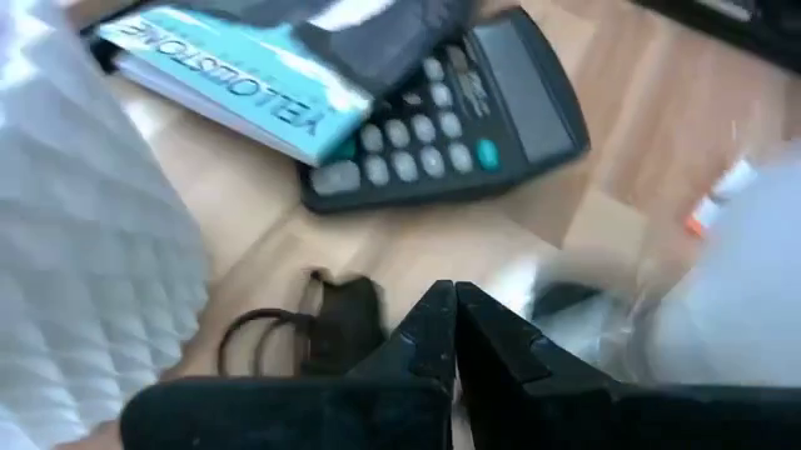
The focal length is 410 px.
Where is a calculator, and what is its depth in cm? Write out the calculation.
Pixel: (479, 125)
Edge pixels: (303, 202), (564, 72)
Apparent size = sqrt((564 - 303)**2 + (202 - 72)**2) = 292 px
Actual size ~ 14.8 cm
Distance from the camera = focal length * actual size / apparent size = 410 * 14.8 / 292 = 20.8 cm
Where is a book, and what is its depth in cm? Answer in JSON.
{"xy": [279, 66], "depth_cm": 21.0}
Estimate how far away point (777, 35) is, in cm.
31.3
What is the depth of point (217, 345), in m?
0.17
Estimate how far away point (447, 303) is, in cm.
8.8
